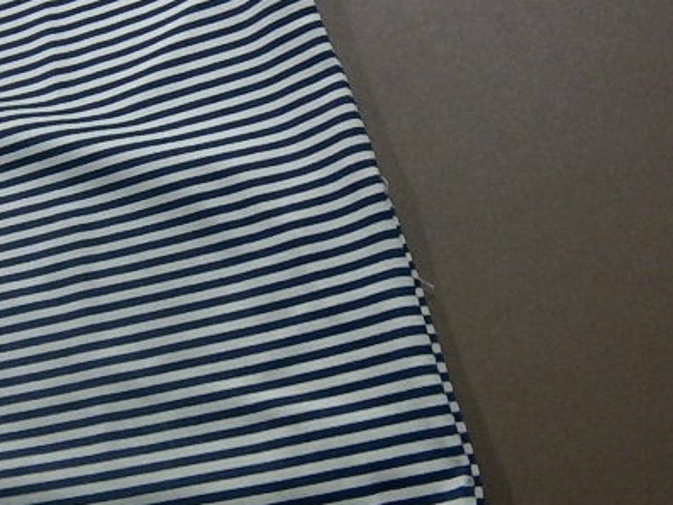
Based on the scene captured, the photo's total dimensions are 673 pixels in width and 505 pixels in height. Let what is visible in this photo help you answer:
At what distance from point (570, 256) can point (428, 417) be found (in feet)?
0.23

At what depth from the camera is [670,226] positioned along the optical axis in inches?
10.16

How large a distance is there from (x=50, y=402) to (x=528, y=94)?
0.20 meters

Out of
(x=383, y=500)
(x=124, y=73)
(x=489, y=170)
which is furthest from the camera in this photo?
(x=124, y=73)

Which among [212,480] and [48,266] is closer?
[212,480]

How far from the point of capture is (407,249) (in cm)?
26.6

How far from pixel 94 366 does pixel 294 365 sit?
71 mm

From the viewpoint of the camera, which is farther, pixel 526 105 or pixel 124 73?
pixel 124 73

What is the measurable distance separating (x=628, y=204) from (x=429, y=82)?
79 mm

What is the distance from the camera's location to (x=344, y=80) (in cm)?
27.9

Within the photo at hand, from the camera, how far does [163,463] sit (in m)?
0.26

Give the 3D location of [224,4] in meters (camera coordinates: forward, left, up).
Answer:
(0.295, 0.043, 0.096)

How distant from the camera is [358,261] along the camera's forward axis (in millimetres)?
267

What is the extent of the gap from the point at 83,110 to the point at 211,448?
13.7 centimetres

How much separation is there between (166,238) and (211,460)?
79 millimetres

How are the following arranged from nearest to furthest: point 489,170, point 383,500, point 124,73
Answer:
point 383,500, point 489,170, point 124,73

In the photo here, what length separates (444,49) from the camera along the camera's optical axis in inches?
11.11

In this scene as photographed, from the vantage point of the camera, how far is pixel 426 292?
26.6cm

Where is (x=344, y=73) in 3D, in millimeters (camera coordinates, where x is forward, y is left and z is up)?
(282, -3, 65)

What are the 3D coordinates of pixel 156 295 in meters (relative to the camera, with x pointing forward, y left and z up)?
(0.277, 0.064, -0.015)

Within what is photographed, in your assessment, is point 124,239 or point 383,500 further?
point 124,239

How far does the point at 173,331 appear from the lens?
273mm

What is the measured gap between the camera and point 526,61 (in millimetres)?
277
